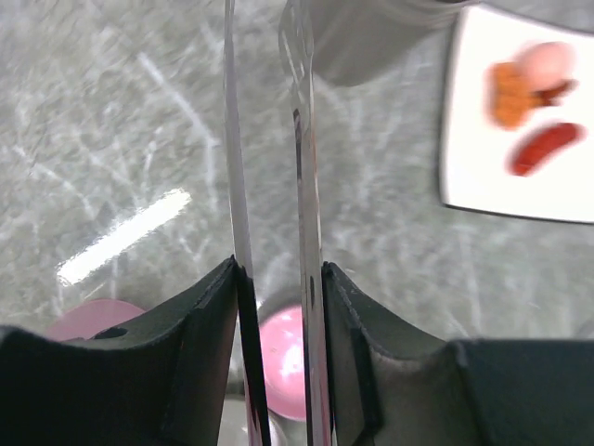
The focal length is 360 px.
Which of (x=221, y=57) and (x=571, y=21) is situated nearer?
(x=221, y=57)

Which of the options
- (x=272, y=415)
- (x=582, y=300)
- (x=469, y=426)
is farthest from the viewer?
(x=582, y=300)

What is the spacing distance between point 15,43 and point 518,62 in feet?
1.557

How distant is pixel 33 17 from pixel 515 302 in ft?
1.856

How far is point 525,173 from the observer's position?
15.55 inches

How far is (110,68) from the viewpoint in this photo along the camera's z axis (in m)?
0.316

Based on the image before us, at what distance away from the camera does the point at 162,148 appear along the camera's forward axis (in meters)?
0.331

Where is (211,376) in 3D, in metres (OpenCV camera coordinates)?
(-0.024, 0.042, 0.101)

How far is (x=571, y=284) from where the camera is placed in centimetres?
44.8

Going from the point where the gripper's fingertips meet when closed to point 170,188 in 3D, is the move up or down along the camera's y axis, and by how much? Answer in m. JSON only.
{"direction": "up", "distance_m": 0.052}

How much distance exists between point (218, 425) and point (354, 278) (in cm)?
28.0

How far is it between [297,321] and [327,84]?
23.7cm

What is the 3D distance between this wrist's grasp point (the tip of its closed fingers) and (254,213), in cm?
20.9

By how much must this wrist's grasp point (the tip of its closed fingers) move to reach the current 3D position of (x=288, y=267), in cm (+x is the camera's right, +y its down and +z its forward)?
(-0.2, 2.4, 21.5)

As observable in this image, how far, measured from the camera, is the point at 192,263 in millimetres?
344

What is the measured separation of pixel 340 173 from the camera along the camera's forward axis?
37.0cm

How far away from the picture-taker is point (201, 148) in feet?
1.110

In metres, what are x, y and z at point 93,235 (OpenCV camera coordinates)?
(-0.181, 0.009, 0.322)

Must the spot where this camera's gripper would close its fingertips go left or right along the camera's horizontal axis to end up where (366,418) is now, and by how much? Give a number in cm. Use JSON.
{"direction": "right", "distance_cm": 1.8}

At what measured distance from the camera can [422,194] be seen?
0.393m

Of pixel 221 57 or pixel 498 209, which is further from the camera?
pixel 498 209

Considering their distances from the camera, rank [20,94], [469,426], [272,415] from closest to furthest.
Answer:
1. [469,426]
2. [20,94]
3. [272,415]

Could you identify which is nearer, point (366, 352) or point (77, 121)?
point (366, 352)

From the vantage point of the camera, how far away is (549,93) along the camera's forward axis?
0.392 m

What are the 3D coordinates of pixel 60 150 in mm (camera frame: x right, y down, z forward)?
(-204, -65, 312)

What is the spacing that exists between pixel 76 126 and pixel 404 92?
31.7 centimetres

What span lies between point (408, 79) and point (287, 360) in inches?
12.47
